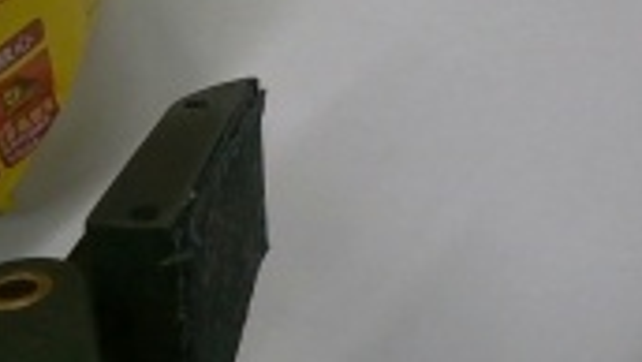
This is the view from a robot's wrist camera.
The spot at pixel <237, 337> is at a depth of 0.10 m.
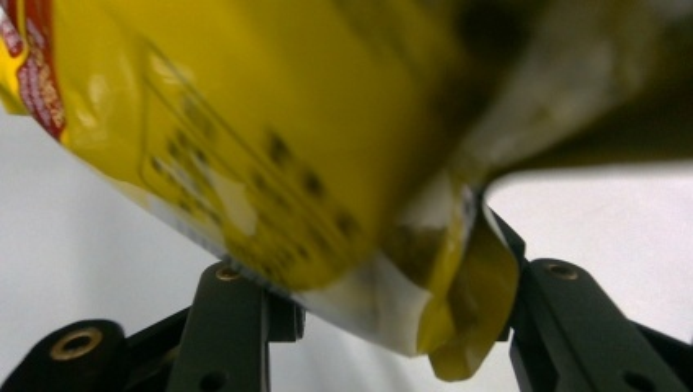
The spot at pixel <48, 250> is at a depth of 0.15 m.
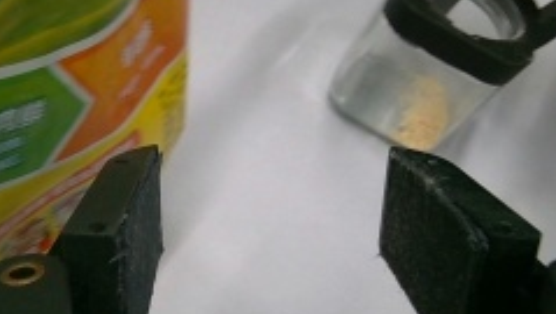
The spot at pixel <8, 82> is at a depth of 0.09 m.
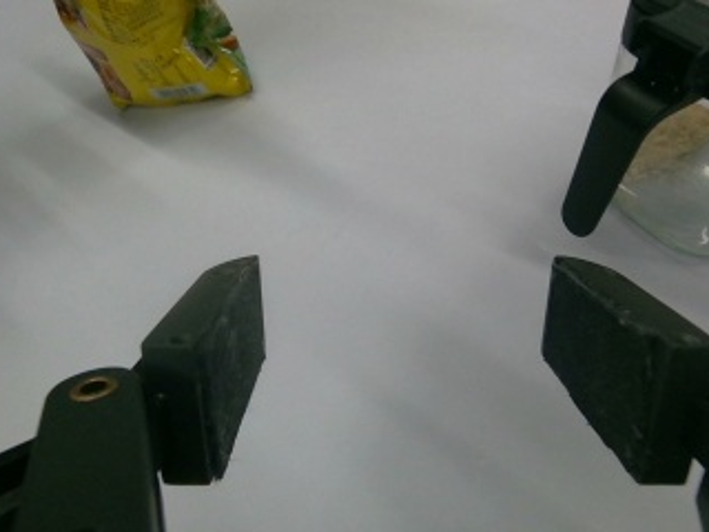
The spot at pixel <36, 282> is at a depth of 0.24 m.
